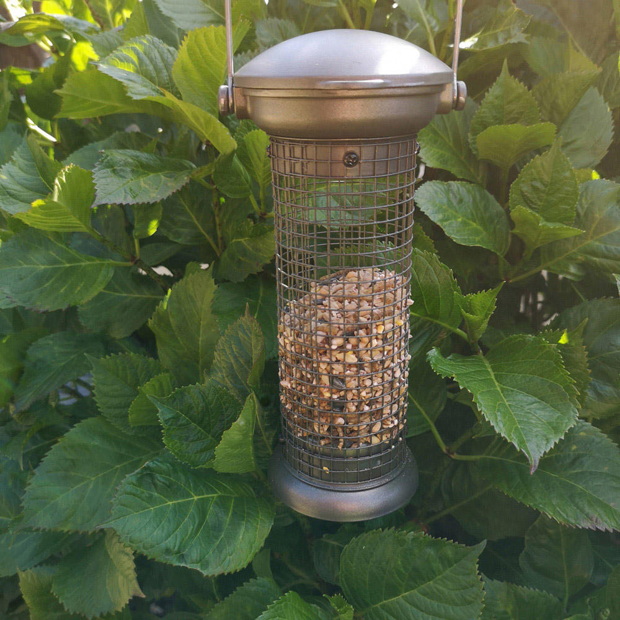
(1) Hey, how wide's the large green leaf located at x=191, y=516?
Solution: ~5.2 cm
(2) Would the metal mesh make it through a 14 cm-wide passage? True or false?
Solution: true
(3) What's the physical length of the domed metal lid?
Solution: ~9.5 cm
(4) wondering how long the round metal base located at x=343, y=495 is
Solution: ~7.6 cm
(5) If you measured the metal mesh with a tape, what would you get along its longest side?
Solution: ~18.9 cm
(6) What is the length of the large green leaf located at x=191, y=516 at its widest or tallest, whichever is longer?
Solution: ~8.3 cm
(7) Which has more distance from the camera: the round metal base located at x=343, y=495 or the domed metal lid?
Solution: the round metal base
